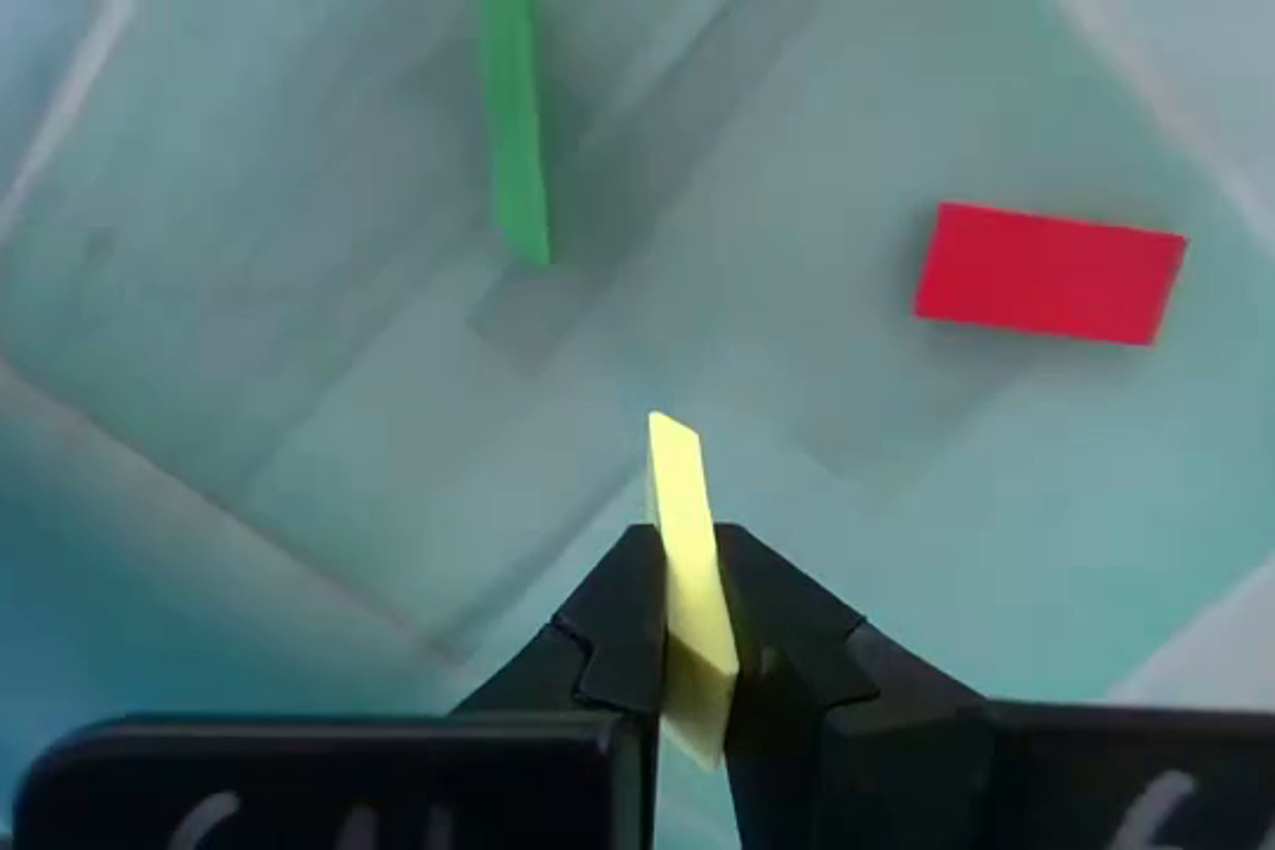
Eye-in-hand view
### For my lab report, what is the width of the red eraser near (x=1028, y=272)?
0.02 metres.

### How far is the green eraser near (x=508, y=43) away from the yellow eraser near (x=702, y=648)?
0.10 metres.

